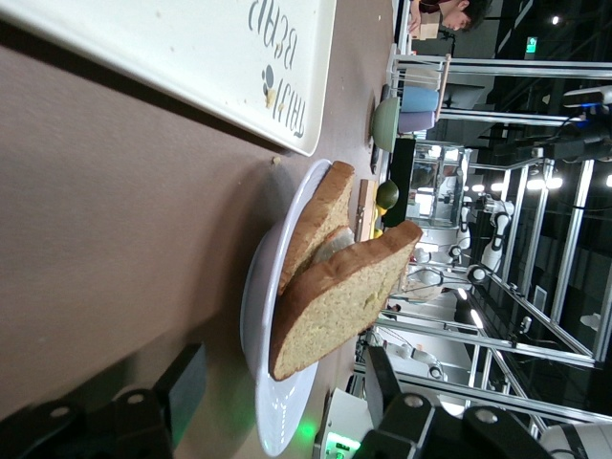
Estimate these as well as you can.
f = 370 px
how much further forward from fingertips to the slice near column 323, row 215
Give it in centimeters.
It's 10.4 centimeters.

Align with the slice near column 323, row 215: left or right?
Right for the slice near column 323, row 215.

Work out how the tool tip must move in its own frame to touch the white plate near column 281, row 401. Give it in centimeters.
Move 1.1 centimeters left, 7.4 centimeters down and 10.9 centimeters forward.

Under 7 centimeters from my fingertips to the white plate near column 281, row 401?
nope

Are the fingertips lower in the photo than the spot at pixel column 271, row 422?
Nope.

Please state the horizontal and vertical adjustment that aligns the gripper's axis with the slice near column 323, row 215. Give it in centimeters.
To center the slice near column 323, row 215 on the tool axis, the gripper moves 2.0 centimeters right and 6.6 centimeters up.

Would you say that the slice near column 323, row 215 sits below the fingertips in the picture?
Nope.

